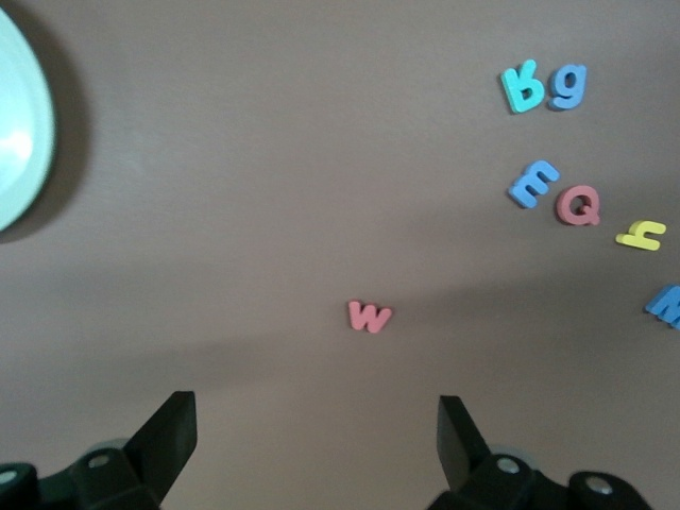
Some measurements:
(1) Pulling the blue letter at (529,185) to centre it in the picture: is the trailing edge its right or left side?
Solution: right
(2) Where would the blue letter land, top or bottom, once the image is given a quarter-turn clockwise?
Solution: bottom
